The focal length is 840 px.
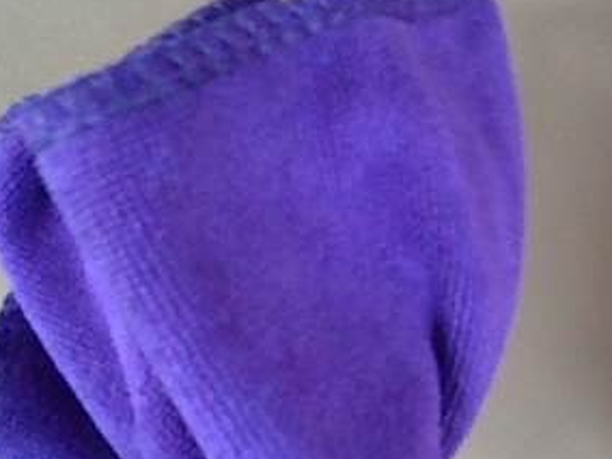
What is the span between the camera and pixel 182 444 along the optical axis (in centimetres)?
11.7

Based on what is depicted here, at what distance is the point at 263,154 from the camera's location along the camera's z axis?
0.380 ft

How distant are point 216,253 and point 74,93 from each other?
27 millimetres

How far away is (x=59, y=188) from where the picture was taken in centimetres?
10.6

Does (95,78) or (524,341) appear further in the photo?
(524,341)

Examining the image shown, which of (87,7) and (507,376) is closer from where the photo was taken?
(87,7)

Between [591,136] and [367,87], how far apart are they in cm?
16.5

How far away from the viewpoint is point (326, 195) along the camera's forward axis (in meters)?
0.12

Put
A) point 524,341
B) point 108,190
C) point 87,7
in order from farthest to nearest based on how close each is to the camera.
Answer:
1. point 524,341
2. point 87,7
3. point 108,190

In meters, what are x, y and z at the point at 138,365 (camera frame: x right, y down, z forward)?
(-0.023, 0.019, 0.116)

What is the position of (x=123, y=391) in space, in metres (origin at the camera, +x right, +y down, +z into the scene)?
(-0.027, 0.024, 0.125)

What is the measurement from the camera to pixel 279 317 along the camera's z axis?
0.11 metres

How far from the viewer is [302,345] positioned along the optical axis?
0.374ft

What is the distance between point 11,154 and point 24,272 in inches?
0.73

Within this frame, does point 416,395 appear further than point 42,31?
No

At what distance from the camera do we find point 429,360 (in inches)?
4.80

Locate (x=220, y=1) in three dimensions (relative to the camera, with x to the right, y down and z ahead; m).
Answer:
(-0.014, -0.038, 0.143)

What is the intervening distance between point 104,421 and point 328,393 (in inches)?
1.43

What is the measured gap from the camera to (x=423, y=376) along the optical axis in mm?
121

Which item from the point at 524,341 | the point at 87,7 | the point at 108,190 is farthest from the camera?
the point at 524,341

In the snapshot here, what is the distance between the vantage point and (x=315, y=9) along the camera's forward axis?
4.82 inches

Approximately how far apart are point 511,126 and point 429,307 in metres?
0.04

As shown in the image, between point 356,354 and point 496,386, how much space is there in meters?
0.22
